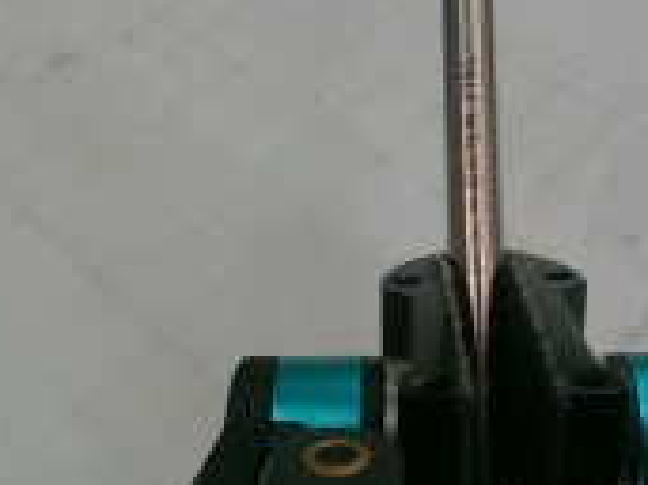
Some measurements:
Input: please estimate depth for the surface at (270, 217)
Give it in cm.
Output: Roughly 20.5 centimetres
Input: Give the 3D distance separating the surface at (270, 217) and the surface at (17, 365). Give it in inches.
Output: Roughly 2.7 inches
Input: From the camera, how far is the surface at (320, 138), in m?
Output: Roughly 0.220 metres
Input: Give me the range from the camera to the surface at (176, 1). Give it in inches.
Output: Roughly 10.5 inches
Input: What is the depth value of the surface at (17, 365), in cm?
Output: Roughly 19.1 centimetres
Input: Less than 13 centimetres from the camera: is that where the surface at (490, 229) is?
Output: Yes
